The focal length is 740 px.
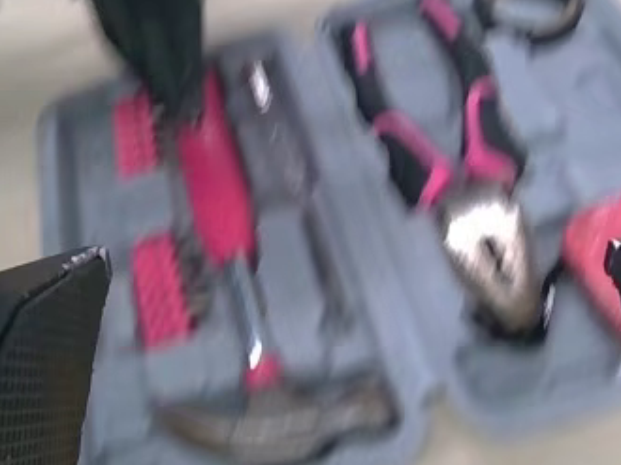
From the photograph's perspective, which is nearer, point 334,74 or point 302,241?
point 302,241

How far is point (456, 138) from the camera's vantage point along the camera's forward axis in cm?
28.2

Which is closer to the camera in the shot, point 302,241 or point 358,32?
point 302,241

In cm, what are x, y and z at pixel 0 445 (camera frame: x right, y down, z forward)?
(-2.8, 1.9, 6.6)

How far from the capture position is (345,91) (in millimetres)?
297

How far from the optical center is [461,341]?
0.239m

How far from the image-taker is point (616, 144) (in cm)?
26.6

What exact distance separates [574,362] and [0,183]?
0.818 feet

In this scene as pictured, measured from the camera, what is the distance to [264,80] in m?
0.313

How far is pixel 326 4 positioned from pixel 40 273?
0.969ft

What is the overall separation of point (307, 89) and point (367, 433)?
14.1cm

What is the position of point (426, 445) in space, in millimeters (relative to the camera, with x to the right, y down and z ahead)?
(36, 66, 233)

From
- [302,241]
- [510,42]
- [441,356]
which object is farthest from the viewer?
[510,42]

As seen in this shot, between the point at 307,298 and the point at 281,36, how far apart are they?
0.412 feet

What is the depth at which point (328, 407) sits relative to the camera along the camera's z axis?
233 millimetres

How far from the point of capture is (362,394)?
0.767ft

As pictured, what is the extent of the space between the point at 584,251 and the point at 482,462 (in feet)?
0.243

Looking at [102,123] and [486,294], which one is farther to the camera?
[102,123]

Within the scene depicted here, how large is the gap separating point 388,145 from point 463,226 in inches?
1.82

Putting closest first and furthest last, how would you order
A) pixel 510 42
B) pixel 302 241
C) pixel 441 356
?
pixel 441 356 → pixel 302 241 → pixel 510 42

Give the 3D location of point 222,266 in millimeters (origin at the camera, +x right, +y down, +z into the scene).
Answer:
(-32, 12, 268)

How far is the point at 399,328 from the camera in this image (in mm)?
241

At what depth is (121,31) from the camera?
21.6 centimetres
